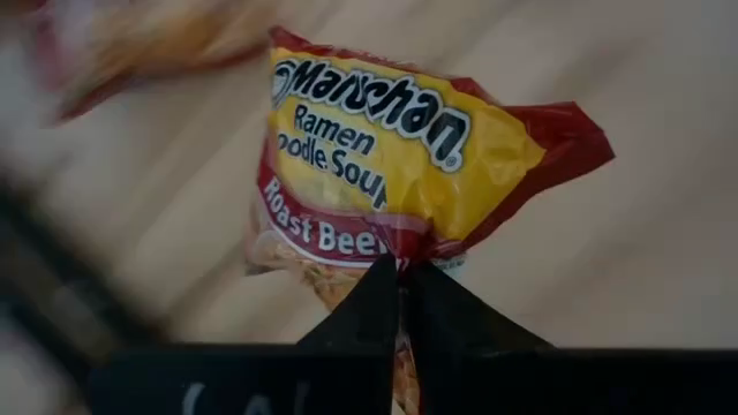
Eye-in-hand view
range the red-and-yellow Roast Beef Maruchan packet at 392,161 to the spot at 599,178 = 15.0 cm
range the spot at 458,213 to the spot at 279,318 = 18.1 cm
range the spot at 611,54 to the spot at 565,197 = 7.4 cm
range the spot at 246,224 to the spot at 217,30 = 10.9 cm
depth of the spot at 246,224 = 23.1 cm
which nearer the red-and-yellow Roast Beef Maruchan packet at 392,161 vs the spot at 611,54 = the red-and-yellow Roast Beef Maruchan packet at 392,161
